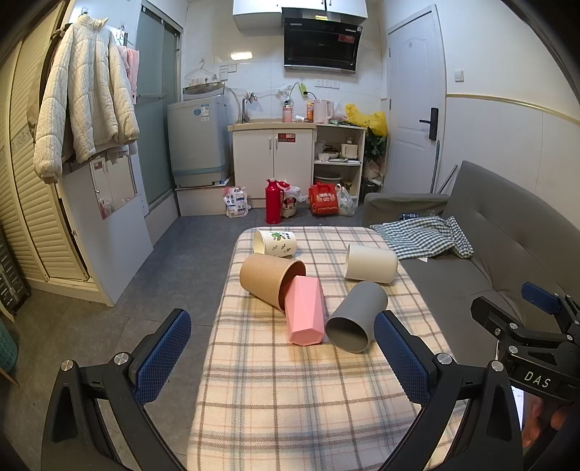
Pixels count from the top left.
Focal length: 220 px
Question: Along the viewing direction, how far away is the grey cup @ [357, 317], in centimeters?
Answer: I'd say 27.8 centimeters.

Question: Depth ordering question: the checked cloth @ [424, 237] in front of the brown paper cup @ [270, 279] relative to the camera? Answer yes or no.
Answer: no

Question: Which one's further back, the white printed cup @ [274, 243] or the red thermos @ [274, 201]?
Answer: Probably the red thermos.

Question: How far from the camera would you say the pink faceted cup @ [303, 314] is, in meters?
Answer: Roughly 0.303 meters.

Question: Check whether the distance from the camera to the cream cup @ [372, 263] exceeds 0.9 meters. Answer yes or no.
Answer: no

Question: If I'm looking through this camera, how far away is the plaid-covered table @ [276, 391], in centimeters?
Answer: Maybe 24.9 centimeters.

